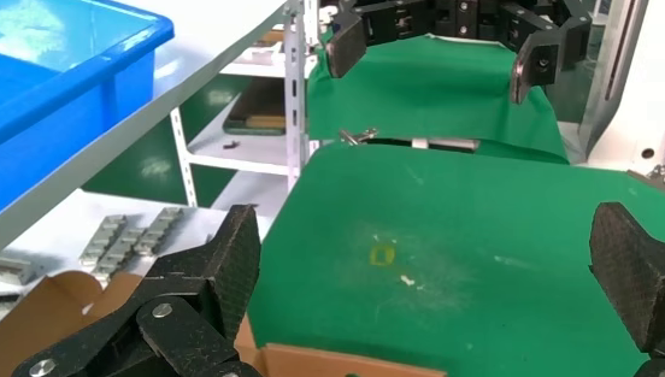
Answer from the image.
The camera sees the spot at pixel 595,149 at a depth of 179.6 cm.
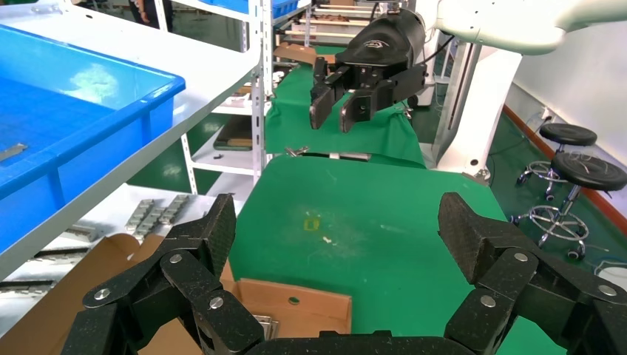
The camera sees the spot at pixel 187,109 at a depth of 47.2 cm.
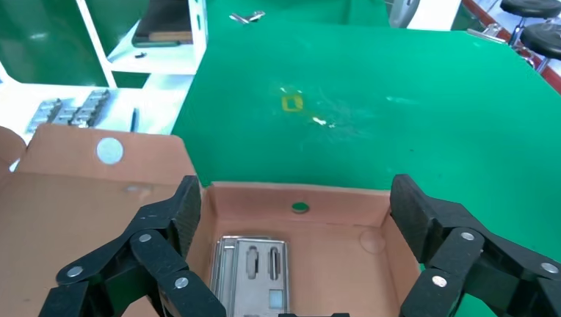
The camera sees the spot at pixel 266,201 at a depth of 30.9 cm.
